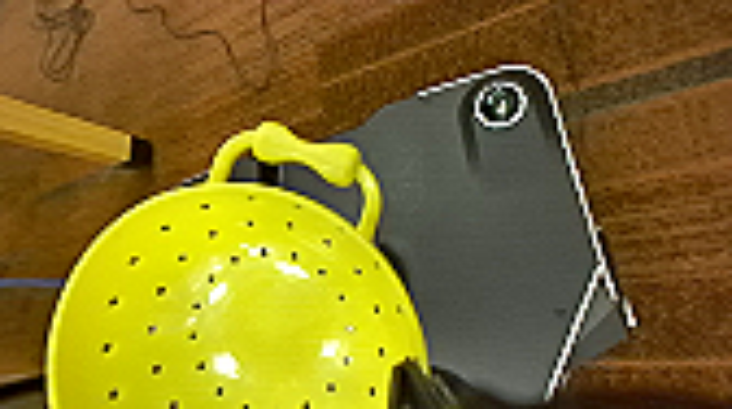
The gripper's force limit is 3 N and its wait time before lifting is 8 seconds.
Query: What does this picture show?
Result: A bright yellow colander with a looped handle sits in front of a dark grey flat object with white edging, above a brown wooden surface.
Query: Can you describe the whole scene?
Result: A yellow colander fills the lower left, overlapping a dark grey flat object with pale edges and a ringed circle near one corner. Brown wood-look flooring lies beneath them. A thin dark cord and a yellowish bar with a black end are visible toward the upper left.
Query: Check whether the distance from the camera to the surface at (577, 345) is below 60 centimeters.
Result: Yep.
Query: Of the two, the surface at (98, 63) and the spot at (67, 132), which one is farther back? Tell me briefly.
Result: The surface at (98, 63) is deeper.
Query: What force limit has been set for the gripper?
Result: The gripper's force limit is 3 N.
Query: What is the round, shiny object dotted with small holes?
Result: A yellow colander
